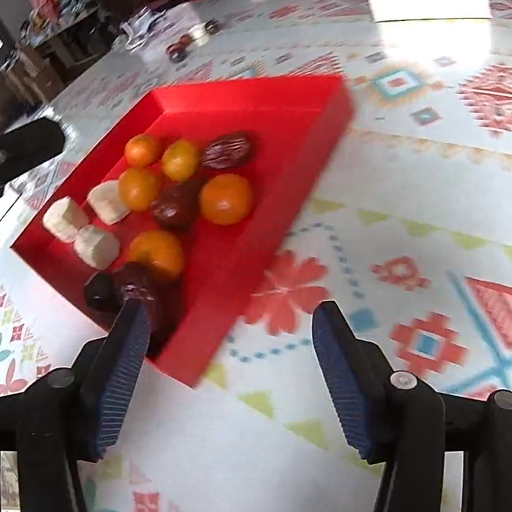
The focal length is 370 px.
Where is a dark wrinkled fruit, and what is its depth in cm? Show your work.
Location: (229, 151)
Endpoints: (202, 158), (251, 145)
Size in pixels = √((251 − 202)² + (158 − 145)²) = 51 px
Real size ≈ 3.9 cm
Distance = focal length × real size ÷ size in pixels = 370 × 3.9 ÷ 51 = 28.3 cm
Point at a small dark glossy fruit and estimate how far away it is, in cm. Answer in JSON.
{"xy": [100, 291], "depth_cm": 22.8}
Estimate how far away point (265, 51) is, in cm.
42.8
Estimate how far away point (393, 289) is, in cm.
17.0
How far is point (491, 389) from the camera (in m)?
0.114
